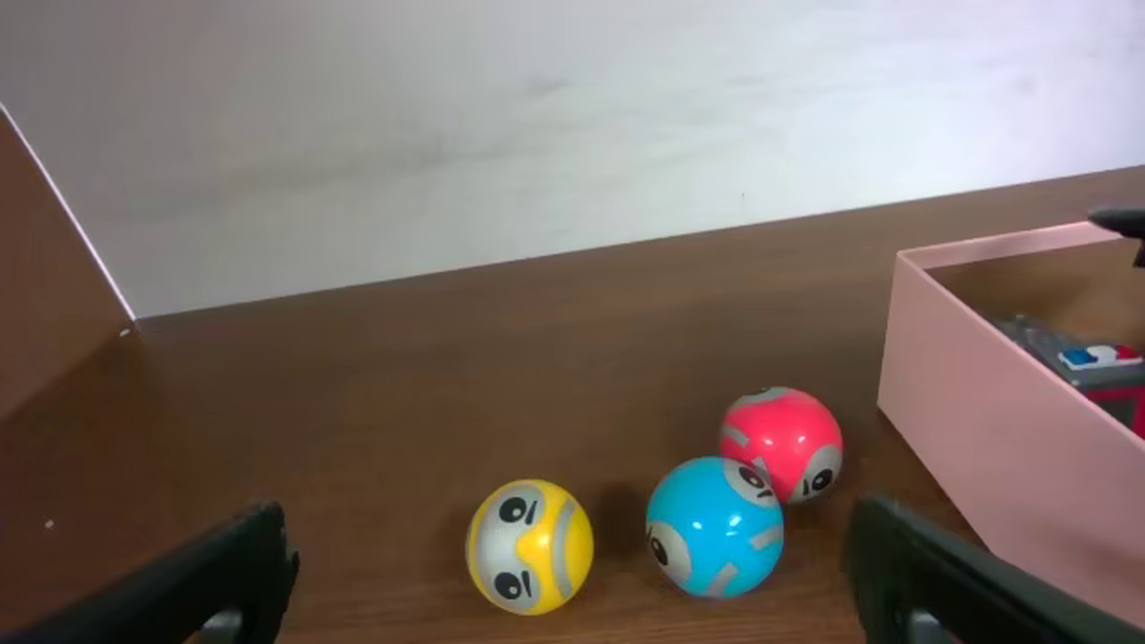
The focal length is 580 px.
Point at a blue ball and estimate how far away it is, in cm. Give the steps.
Location: (712, 526)
Edge pixels: (714, 457), (714, 596)
Apparent size = 596 - 457 = 139 px
Physical size ≈ 5.7 cm
Depth = focal length · physical size / apparent size = 580 · 5.7 / 139 = 23.8 cm
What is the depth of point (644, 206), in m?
0.61
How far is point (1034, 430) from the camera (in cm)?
21.6
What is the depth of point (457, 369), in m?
0.46
